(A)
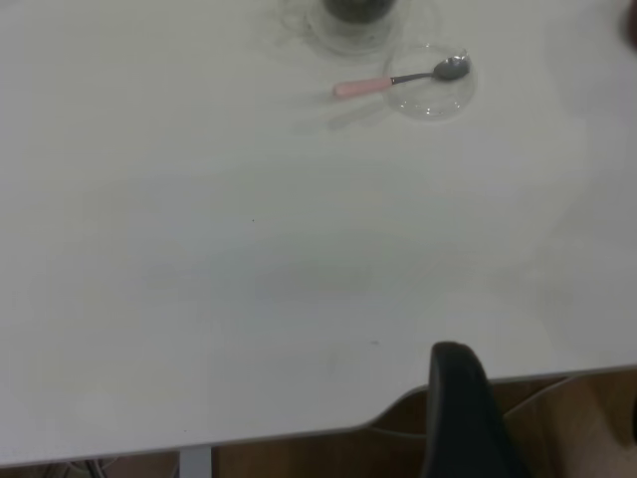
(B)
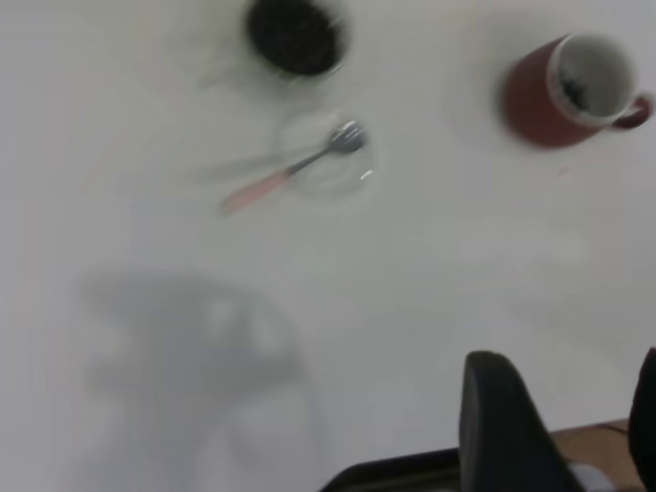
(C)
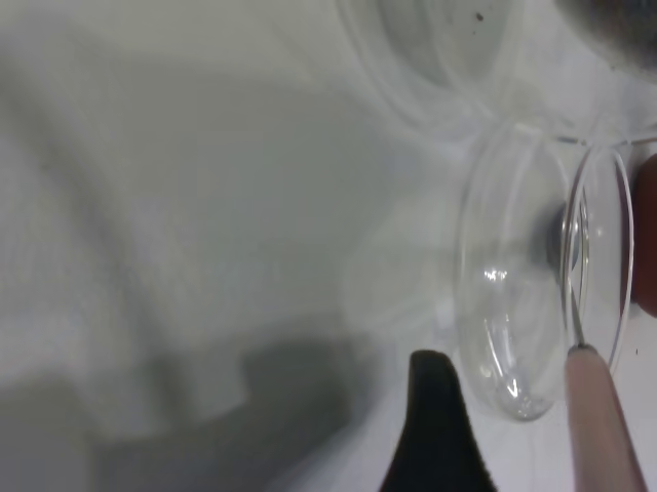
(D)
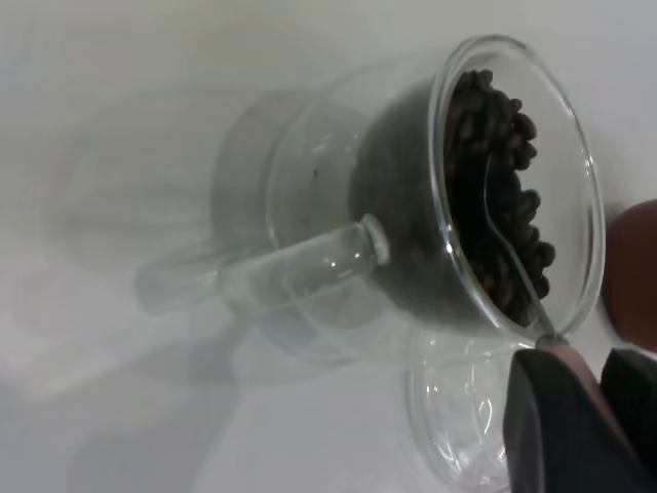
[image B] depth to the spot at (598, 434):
59.8cm
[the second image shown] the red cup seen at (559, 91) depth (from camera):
50.9cm
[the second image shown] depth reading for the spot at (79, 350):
50.6cm
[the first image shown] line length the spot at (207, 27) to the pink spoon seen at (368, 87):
17.6cm
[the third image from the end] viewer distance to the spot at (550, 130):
54.6cm
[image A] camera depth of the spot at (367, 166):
54.4cm
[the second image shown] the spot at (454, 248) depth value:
57.9cm
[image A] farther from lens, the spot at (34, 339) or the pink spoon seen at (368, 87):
the pink spoon seen at (368, 87)
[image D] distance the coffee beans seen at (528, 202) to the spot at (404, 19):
13.4cm
